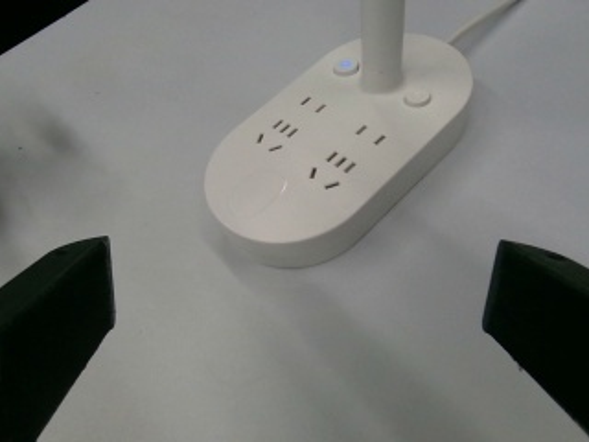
Estimate depth: the spot at pixel <534, 157>. (Unit: mm) Format: JSON
=> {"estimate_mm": 235}
Estimate depth: the blue-lit button at <345, 67>. (Unit: mm) Format: JSON
=> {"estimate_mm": 255}
Estimate depth: the spot at pixel <282, 48>. (Unit: mm) Format: JSON
=> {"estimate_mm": 333}
